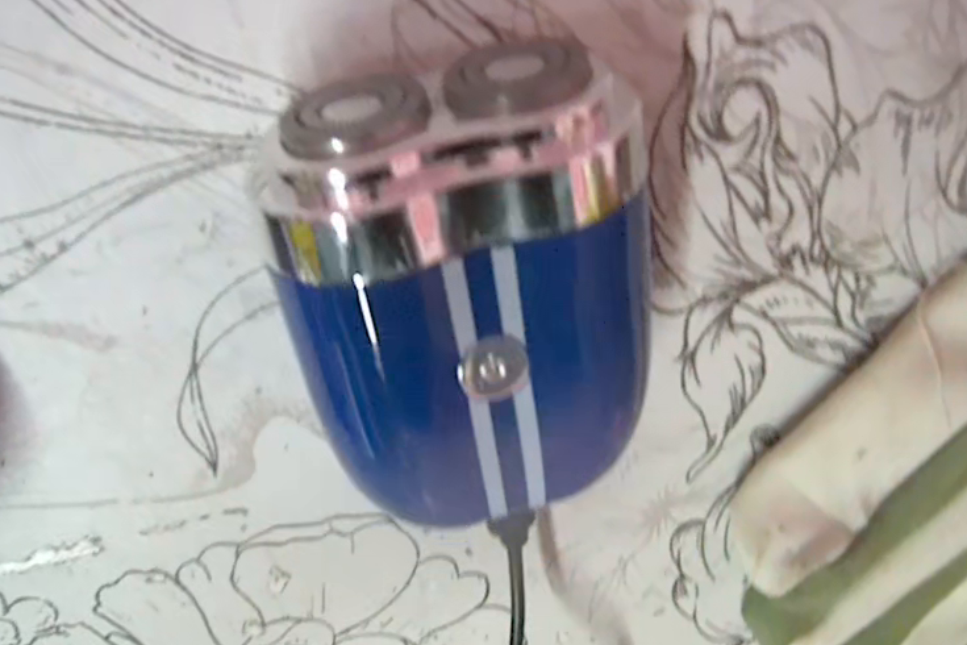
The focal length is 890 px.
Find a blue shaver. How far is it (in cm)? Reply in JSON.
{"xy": [461, 196], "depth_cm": 11.6}
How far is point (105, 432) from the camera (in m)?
0.159
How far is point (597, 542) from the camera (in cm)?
19.9
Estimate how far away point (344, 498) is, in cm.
17.8
